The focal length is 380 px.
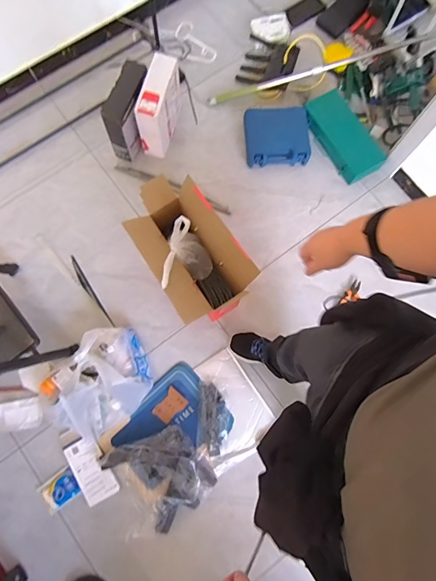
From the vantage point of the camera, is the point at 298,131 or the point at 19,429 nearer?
the point at 19,429

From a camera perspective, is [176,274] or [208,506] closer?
[176,274]

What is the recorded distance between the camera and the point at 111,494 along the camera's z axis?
120.4 cm

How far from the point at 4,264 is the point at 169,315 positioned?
601 millimetres

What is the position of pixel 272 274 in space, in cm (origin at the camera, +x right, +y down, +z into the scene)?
(19.6, -5.7, 136.0)

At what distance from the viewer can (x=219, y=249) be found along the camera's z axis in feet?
3.668

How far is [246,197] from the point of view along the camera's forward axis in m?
1.473

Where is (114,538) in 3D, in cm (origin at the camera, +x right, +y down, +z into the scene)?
(-32.8, 78.9, 120.0)

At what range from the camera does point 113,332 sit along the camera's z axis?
50.95 inches

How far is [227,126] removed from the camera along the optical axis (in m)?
1.480

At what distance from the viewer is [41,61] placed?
1488mm

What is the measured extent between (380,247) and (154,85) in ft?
3.565

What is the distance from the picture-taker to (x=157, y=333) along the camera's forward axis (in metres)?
1.363

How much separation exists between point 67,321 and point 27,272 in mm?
231

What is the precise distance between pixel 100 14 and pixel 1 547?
1.913 m

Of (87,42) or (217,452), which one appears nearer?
(217,452)

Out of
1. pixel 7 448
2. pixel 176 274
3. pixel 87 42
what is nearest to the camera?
pixel 176 274

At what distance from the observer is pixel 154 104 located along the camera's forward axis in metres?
1.250

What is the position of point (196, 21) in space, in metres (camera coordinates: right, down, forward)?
(-0.092, -1.147, 1.603)

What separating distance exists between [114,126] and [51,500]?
1244mm

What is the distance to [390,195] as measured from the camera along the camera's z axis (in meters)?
1.482

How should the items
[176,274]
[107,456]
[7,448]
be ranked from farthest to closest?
[7,448], [107,456], [176,274]

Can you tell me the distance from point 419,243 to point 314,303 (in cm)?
100.9
